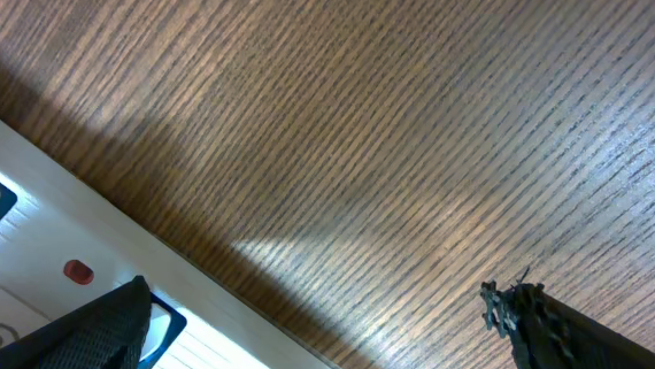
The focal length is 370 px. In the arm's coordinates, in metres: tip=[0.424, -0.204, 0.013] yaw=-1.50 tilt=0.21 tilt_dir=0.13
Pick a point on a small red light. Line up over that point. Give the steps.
Small red light: at (76, 270)
Spot straight below the gripper: (330, 260)
Offset right in the image ≈ -0.067 m
Offset up in the image ≈ 0.007 m (measured in the arm's xy plane; from this camera angle, the point appears below the landing spot)
Image right, in the arm's axes = (cos(yaw), sin(yaw)) = (cos(-1.50), sin(-1.50)) = (0.071, -0.997)
Image up, in the arm's axes = (-sin(yaw), cos(yaw)) = (0.997, 0.071)
Move = offset right × image right + offset up × image up = -0.067 × (0.071, -0.997) + 0.007 × (0.997, 0.071) = (0.002, 0.067) m
New position = tip + move = (0.424, -0.204) + (0.002, 0.067) = (0.426, -0.137) m
Distance to move = √(0.002² + 0.067²) = 0.067 m
Lined up before moving (within 0.02 m)? 0.067 ≥ 0.02, so no
